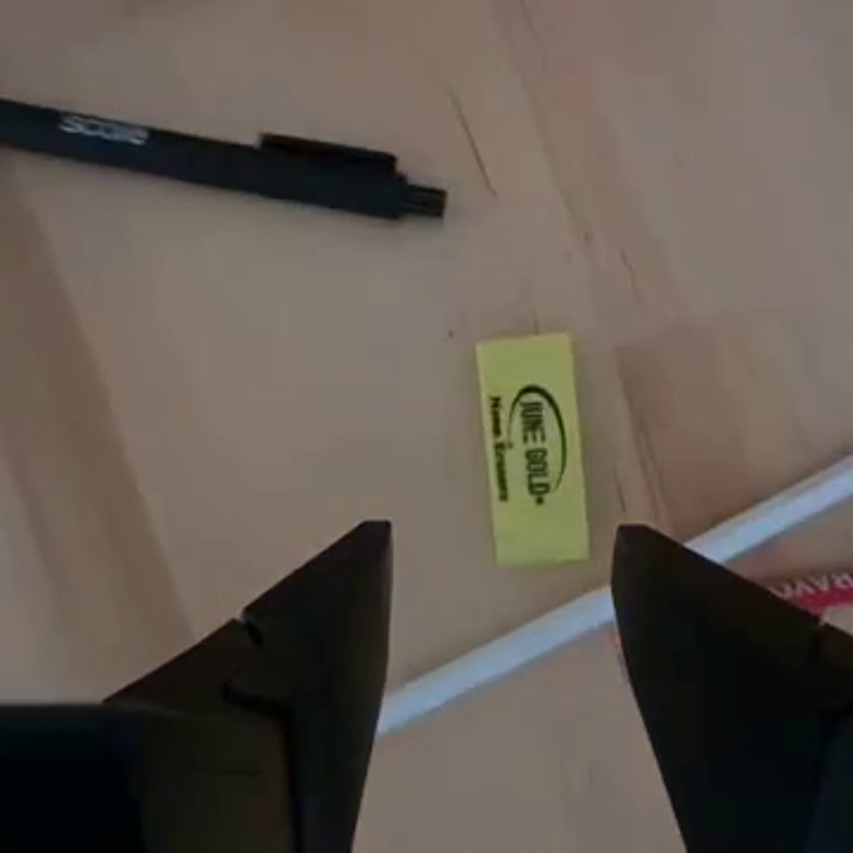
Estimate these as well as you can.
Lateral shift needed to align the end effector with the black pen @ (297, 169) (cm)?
left by 4.2 cm
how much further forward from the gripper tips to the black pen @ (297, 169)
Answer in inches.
2.9 in
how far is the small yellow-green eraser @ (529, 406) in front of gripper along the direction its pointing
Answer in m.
0.059 m
